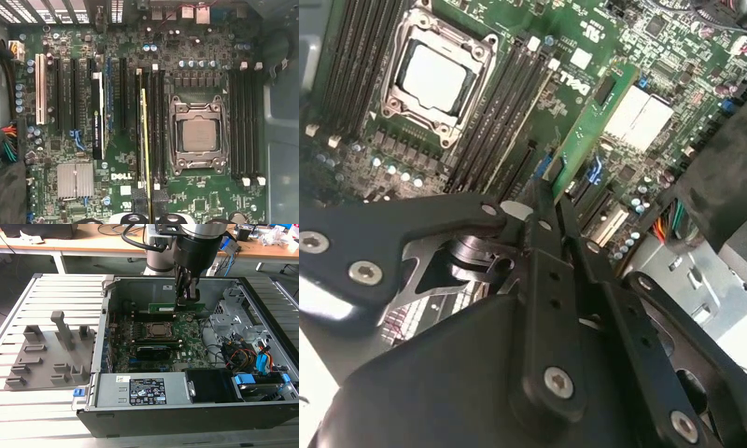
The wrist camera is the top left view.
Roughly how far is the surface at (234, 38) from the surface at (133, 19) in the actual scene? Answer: approximately 138 mm
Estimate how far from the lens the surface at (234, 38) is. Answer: approximately 350 mm
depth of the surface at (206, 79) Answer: approximately 340 mm
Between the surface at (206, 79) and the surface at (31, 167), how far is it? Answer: approximately 248 mm
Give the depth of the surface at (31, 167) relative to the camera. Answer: approximately 318 mm
